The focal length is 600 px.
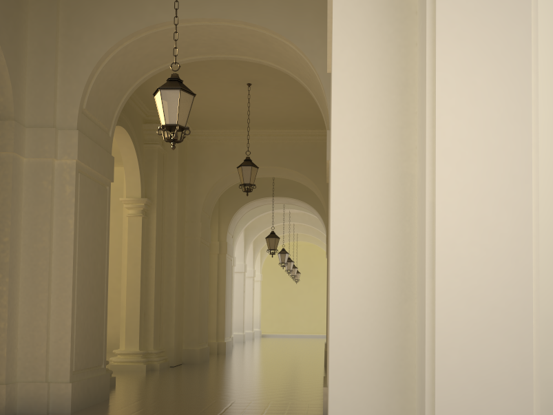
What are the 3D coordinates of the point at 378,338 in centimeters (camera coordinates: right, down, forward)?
(65, 83, 374)

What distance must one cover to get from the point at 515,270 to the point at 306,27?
6356mm

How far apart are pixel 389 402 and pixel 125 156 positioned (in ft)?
40.8

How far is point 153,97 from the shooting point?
595 inches

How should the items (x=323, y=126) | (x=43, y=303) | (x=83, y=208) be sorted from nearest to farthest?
(x=43, y=303) < (x=83, y=208) < (x=323, y=126)

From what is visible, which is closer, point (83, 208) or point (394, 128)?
point (394, 128)

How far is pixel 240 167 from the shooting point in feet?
44.9

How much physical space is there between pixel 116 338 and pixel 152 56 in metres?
14.0

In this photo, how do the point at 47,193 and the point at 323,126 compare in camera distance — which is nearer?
the point at 47,193

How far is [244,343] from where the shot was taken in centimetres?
2928

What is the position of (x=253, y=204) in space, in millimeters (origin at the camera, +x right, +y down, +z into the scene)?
(-829, -103, 22437)

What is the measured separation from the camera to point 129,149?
1493cm

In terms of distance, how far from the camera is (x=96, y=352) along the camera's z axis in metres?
9.33

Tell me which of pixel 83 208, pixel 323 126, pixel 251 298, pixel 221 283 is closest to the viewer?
pixel 83 208

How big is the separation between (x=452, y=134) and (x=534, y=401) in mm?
1600

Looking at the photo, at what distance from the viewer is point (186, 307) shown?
16.9 meters

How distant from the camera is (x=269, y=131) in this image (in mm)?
17388

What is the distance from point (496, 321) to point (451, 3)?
187cm

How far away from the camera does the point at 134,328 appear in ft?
48.5

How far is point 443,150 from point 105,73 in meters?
7.08

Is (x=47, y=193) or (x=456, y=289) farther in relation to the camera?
(x=47, y=193)

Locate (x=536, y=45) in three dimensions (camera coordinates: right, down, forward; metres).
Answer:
(1.52, -0.94, 3.62)

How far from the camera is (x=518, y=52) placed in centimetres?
358
